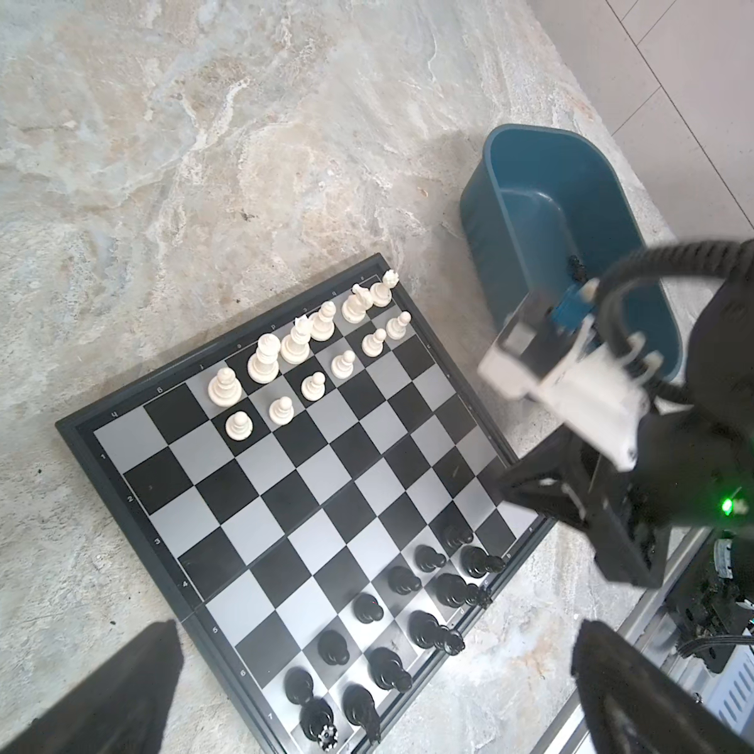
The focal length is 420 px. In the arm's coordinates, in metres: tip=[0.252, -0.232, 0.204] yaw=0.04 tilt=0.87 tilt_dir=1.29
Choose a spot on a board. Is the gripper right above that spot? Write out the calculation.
Board: at (269, 524)
Spot straight below the gripper: (265, 596)
Offset right in the image ≈ 0.000 m
Offset up in the image ≈ 0.038 m
Image right, in the arm's axes = (cos(yaw), sin(yaw)) = (cos(0.04), sin(0.04)) = (0.999, 0.040)
Image up, in the arm's axes = (-sin(yaw), cos(yaw)) = (-0.040, 0.999)
Move = offset right * image right + offset up * image up = 0.000 * (0.999, 0.040) + 0.038 * (-0.040, 0.999) = (-0.002, 0.038) m
Target = tip + move = (0.252, -0.232) + (-0.002, 0.038) = (0.250, -0.194) m
Distance to move = sqrt((-0.002)^2 + 0.038^2) = 0.038 m
Lined up (within 0.02 m)? 0.038 >= 0.02, so no
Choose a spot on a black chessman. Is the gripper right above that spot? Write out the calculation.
Black chessman: at (428, 634)
Spot straight below the gripper: (265, 596)
Offset right in the image ≈ 0.101 m
Offset up in the image ≈ -0.023 m
Image right, in the arm's axes = (cos(yaw), sin(yaw)) = (cos(0.04), sin(0.04)) = (0.999, 0.040)
Image up, in the arm's axes = (-sin(yaw), cos(yaw)) = (-0.040, 0.999)
Move = offset right * image right + offset up * image up = 0.101 * (0.999, 0.040) + (-0.023) * (-0.040, 0.999) = (0.102, -0.019) m
Target = tip + move = (0.252, -0.232) + (0.102, -0.019) = (0.354, -0.251) m
Distance to move = sqrt(0.102^2 + (-0.019)^2) = 0.104 m
Lined up (within 0.02 m)? 0.104 >= 0.02, so no
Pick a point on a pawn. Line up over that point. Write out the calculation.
Pawn: at (395, 328)
Spot straight below the gripper: (265, 596)
Offset right in the image ≈ 0.081 m
Offset up in the image ≈ 0.176 m
Image right, in the arm's axes = (cos(yaw), sin(yaw)) = (cos(0.04), sin(0.04)) = (0.999, 0.040)
Image up, in the arm's axes = (-sin(yaw), cos(yaw)) = (-0.040, 0.999)
Move = offset right * image right + offset up * image up = 0.081 * (0.999, 0.040) + 0.176 * (-0.040, 0.999) = (0.074, 0.179) m
Target = tip + move = (0.252, -0.232) + (0.074, 0.179) = (0.326, -0.053) m
Distance to move = sqrt(0.074^2 + 0.179^2) = 0.194 m
Lined up already (within 0.02 m)? 0.194 >= 0.02, so no
